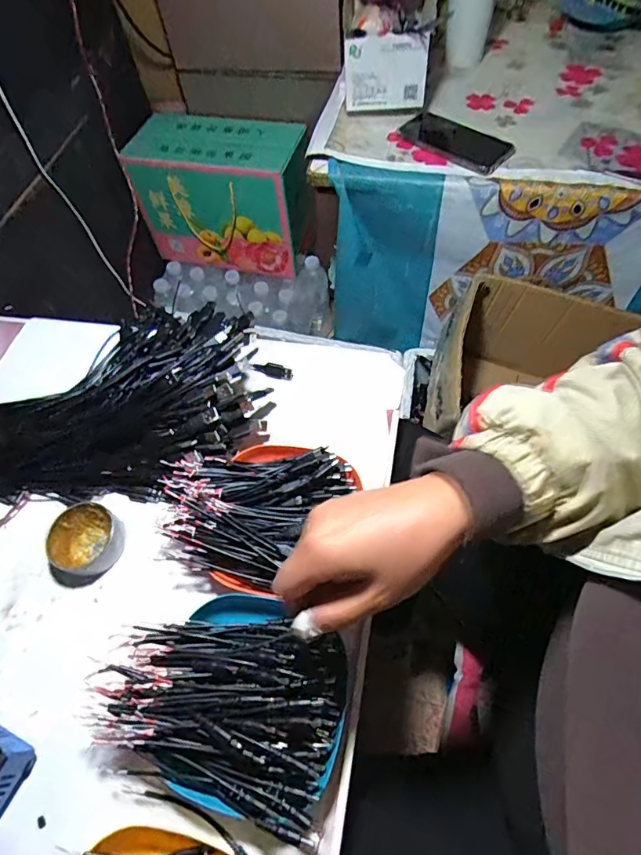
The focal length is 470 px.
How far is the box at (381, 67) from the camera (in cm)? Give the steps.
Opposite edges: (343, 70), (427, 70)
Physical span ≈ 12.2 cm
Span in the image = 427 − 343 = 84 px
Depth = focal length × physical span / span in the image = 470 × 12.2 / 84 = 68.3 cm
